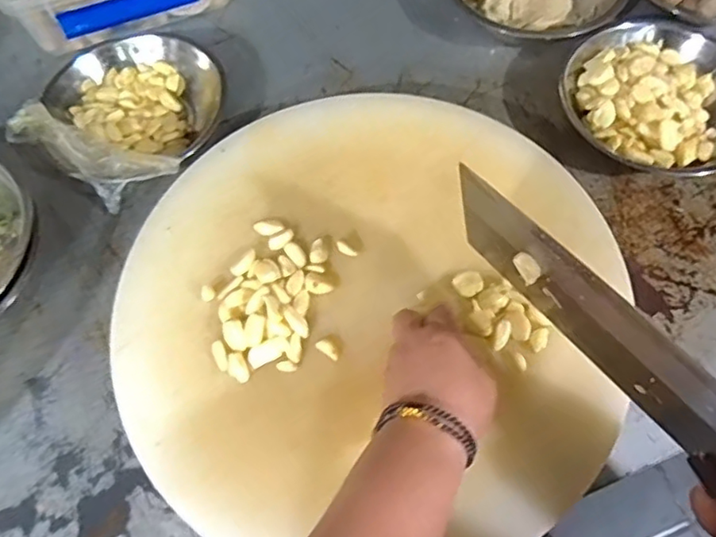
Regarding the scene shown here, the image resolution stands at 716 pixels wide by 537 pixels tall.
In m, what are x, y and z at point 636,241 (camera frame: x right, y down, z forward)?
(0.262, -0.027, 0.551)

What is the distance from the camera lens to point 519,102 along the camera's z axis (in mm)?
623

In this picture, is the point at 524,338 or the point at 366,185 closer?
the point at 524,338

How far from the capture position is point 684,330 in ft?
1.68

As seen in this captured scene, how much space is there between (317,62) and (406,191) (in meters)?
0.23

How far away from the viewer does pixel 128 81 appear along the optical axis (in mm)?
638

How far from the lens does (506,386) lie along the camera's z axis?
45.4cm

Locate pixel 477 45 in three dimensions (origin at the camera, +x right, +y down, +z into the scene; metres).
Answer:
(0.136, -0.254, 0.659)

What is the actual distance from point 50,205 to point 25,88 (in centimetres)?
18.1

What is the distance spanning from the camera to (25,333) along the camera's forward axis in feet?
1.78

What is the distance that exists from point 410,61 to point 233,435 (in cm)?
44.5

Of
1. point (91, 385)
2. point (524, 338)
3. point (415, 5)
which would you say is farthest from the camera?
point (415, 5)

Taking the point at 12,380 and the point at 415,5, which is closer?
the point at 12,380

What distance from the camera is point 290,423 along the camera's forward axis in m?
0.45

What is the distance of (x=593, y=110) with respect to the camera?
575 mm

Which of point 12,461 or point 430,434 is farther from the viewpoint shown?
point 12,461

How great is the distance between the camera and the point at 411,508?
0.32 metres

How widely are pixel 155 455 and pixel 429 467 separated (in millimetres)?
215

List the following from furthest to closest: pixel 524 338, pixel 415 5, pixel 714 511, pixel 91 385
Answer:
pixel 415 5 → pixel 91 385 → pixel 524 338 → pixel 714 511

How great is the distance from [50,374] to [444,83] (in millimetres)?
486

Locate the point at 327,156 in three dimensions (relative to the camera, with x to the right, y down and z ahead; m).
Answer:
(-0.028, -0.105, 0.546)

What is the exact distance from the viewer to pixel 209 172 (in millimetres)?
548

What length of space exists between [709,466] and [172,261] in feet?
1.35
